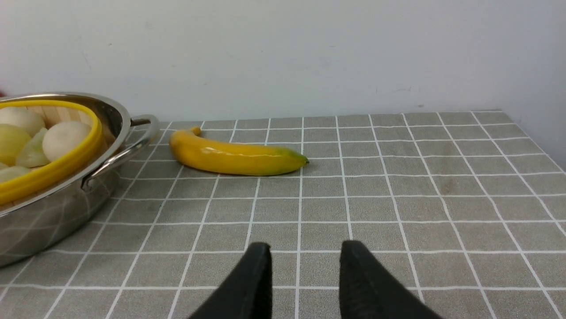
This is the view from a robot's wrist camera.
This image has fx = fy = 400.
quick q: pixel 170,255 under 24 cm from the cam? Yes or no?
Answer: no
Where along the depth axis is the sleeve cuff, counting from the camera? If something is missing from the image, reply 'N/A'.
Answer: N/A
